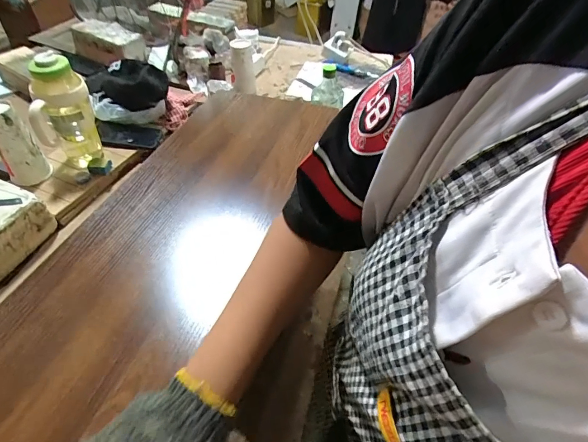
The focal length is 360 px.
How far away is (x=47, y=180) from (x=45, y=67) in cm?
25.1

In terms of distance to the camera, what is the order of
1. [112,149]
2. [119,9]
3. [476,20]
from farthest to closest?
[119,9]
[112,149]
[476,20]

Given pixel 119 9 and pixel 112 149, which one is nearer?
pixel 112 149

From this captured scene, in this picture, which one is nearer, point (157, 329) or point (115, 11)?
point (157, 329)

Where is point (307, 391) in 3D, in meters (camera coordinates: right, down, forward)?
(0.020, 0.255, 0.537)

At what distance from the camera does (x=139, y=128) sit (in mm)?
986

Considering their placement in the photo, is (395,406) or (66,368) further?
(66,368)

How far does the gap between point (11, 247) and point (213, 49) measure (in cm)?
113.4

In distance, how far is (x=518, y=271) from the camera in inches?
6.80

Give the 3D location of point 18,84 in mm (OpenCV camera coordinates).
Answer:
(-920, -454, 1167)

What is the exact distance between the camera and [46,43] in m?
1.385

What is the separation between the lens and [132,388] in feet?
1.148

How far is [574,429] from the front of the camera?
164 millimetres

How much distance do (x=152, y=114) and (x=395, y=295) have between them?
94.0 cm

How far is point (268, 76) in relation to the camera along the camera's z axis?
1.344 metres

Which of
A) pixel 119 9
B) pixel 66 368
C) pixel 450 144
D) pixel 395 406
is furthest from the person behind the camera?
pixel 119 9

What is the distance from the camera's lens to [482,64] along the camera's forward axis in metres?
0.204

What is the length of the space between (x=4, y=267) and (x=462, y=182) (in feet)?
2.614

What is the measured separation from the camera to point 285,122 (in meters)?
0.693

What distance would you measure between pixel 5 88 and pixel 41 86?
0.607 metres

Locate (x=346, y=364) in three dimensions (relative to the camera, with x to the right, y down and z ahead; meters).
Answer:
(0.055, 0.153, 0.387)

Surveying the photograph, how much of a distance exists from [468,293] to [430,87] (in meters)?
0.126

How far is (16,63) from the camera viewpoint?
3.750ft
